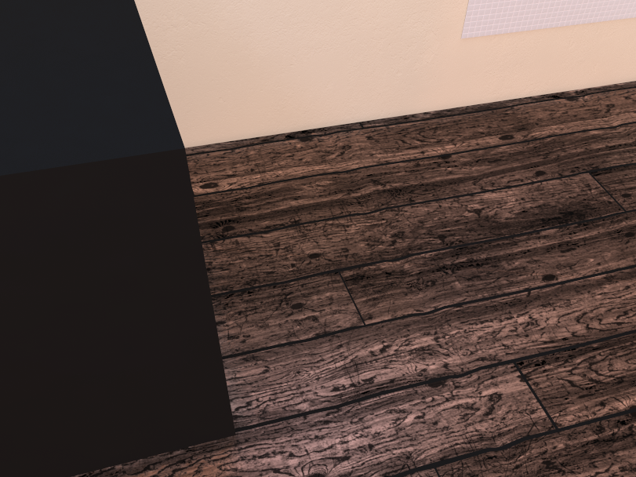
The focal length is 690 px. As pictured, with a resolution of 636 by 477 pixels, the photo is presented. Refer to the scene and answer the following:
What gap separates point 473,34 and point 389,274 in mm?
900

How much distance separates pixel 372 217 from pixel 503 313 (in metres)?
0.48

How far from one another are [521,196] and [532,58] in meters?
0.58

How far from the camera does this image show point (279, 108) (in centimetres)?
224

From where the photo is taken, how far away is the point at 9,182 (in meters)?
0.83

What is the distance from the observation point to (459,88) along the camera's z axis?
7.86ft

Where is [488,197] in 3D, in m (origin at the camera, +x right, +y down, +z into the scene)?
(0.52, -0.12, 2.09)

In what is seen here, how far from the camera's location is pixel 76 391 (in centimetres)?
119

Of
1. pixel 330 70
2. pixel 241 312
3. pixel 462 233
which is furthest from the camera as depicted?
pixel 330 70

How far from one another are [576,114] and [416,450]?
4.90ft

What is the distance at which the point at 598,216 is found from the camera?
2031 millimetres

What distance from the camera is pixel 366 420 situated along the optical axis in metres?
1.52

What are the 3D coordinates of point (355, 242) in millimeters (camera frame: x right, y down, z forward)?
(105, 12, 1931)

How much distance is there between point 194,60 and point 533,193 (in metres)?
1.08

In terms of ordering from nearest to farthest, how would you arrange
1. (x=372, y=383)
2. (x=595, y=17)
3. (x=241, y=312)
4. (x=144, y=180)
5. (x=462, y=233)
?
(x=144, y=180), (x=372, y=383), (x=241, y=312), (x=462, y=233), (x=595, y=17)

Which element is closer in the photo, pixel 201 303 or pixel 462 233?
pixel 201 303

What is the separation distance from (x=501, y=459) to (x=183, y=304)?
80 centimetres

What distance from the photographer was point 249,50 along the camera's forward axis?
2064 mm

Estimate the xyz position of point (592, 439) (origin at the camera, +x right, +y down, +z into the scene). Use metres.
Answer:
(0.61, 0.44, 1.49)

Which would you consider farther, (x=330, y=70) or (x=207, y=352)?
(x=330, y=70)

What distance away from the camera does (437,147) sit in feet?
7.47

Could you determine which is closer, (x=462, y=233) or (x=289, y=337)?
(x=289, y=337)

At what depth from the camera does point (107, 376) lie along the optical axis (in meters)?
1.18
